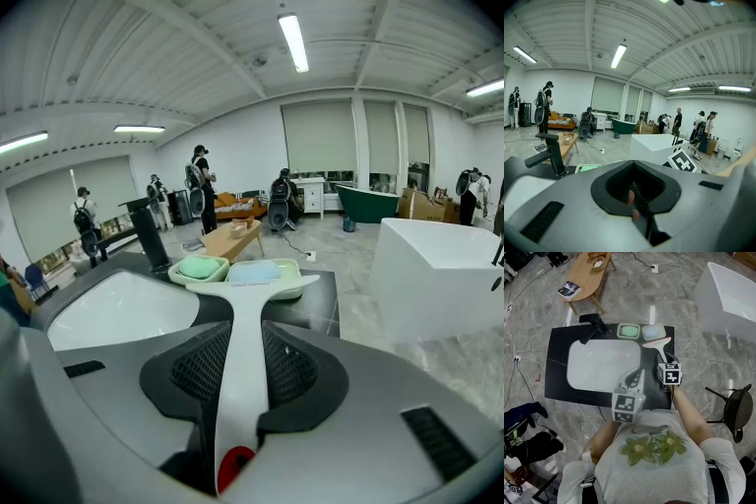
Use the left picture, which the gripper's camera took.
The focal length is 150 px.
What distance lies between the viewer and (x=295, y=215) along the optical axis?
2.584 metres

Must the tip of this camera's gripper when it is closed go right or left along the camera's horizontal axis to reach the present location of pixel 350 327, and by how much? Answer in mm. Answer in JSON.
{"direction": "right", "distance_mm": 677}

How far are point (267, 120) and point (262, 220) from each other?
230.0cm

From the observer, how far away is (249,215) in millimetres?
3230

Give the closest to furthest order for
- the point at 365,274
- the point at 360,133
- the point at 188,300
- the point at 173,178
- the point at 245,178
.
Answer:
the point at 188,300
the point at 365,274
the point at 360,133
the point at 245,178
the point at 173,178

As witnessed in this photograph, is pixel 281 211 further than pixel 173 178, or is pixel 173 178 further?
pixel 173 178

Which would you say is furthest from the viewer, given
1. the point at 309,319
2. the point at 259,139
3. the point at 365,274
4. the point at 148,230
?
the point at 259,139

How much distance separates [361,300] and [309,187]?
2.196m

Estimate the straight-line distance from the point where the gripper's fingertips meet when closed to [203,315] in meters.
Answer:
0.113

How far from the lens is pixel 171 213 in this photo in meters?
4.223

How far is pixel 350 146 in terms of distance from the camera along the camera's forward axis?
2.431 metres

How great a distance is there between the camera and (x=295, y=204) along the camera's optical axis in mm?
2468

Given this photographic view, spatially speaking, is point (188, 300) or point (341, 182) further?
point (341, 182)

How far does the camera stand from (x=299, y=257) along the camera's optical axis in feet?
5.628

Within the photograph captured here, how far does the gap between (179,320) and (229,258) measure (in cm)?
94.9

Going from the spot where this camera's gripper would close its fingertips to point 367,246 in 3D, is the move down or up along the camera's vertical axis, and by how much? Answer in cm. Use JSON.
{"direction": "up", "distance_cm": 11.9}

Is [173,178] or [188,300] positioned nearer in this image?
[188,300]

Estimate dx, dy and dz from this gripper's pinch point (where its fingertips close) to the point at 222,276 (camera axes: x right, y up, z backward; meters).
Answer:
(-0.041, 0.008, -0.158)

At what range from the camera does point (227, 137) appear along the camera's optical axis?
3092 mm

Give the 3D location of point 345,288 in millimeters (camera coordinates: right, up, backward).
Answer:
(805, -319, -1159)

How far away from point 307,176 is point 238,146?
179.3 cm

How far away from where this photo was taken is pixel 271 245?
6.893 feet

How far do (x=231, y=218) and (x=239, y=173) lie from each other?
3.894ft

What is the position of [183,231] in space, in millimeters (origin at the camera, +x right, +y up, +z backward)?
(-1734, 513, -3534)

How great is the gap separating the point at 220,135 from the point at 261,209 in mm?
2236

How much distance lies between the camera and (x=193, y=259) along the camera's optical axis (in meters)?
0.286

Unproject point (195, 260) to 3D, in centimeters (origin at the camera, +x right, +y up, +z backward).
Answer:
(-11.3, -1.7, -28.4)
